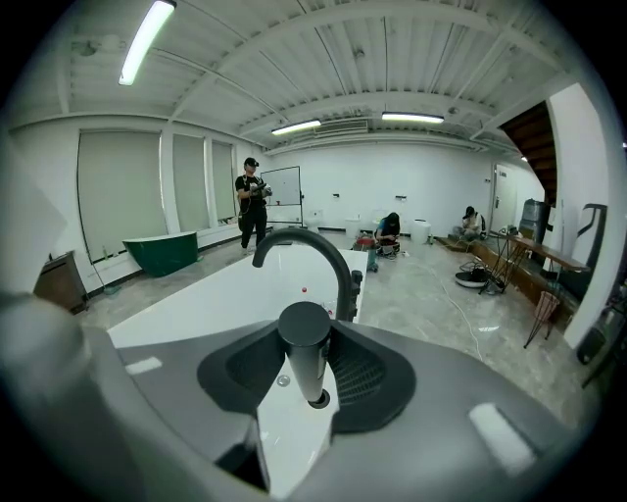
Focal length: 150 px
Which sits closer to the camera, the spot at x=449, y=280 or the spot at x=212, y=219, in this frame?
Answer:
The spot at x=449, y=280.
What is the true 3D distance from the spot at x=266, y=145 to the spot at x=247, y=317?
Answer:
16.0 feet.
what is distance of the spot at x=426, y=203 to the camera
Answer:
10.8 feet.
